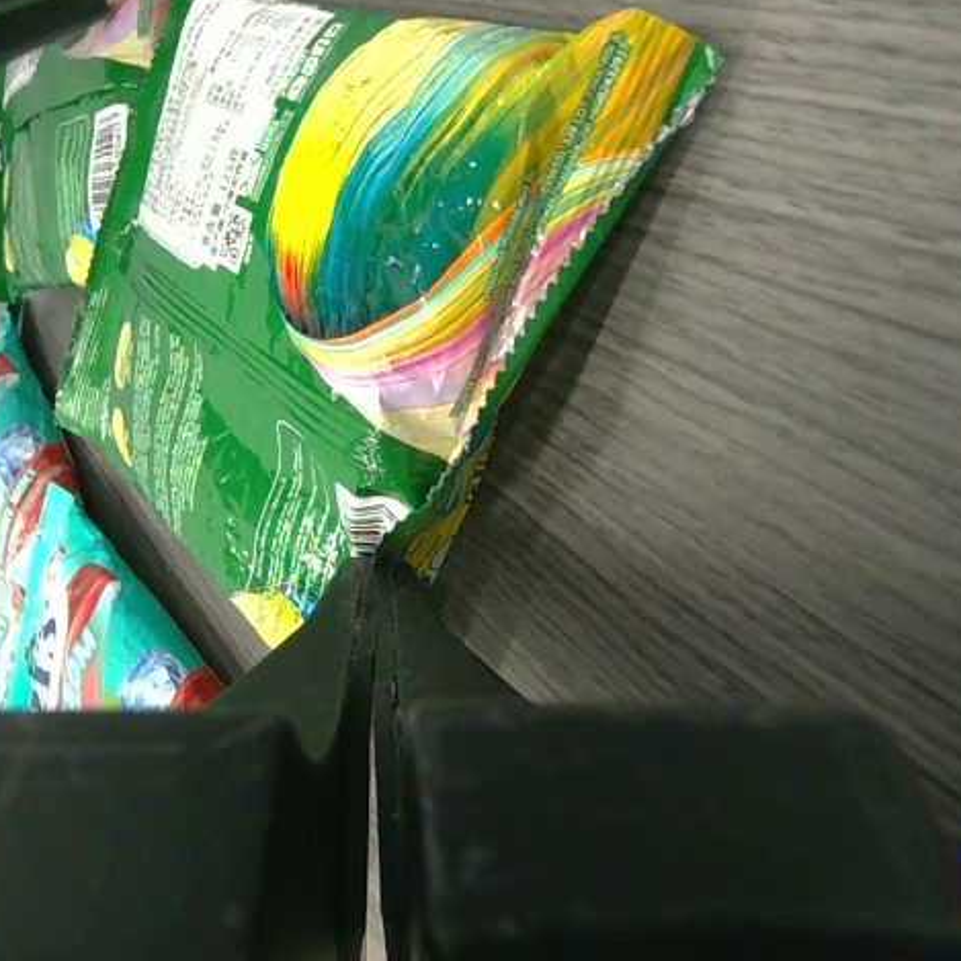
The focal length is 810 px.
Input: How far forward of the tool tip is the green packet @ column 52, row 111, along the tool axis?
Options: 18.5 centimeters | 45.3 centimeters | 29.0 centimeters
Output: 18.5 centimeters
Input: left or right of the jaws: the green packet @ column 52, row 111
Options: right | left
Output: left
